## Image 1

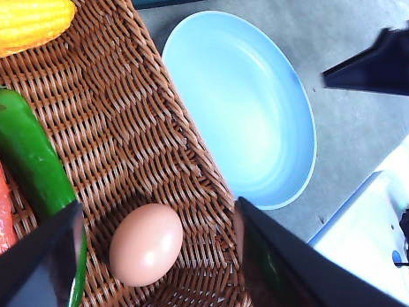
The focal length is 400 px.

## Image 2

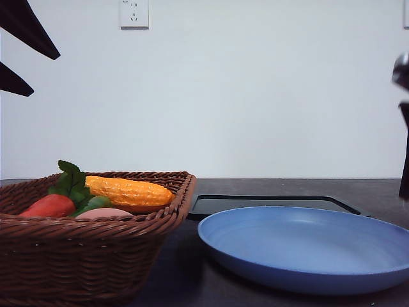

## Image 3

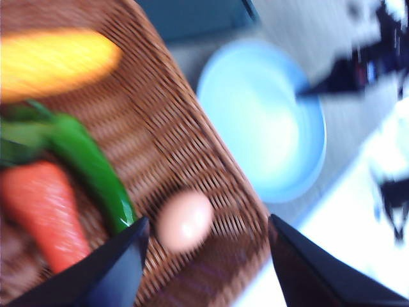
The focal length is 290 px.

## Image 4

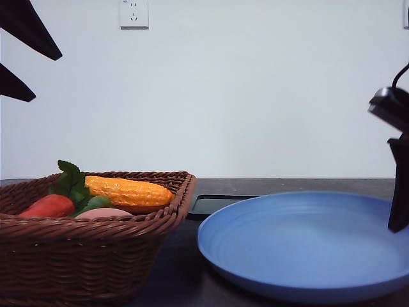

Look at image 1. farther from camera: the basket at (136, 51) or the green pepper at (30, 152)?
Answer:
The basket.
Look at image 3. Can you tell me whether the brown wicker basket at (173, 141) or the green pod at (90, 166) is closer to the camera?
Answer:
The green pod.
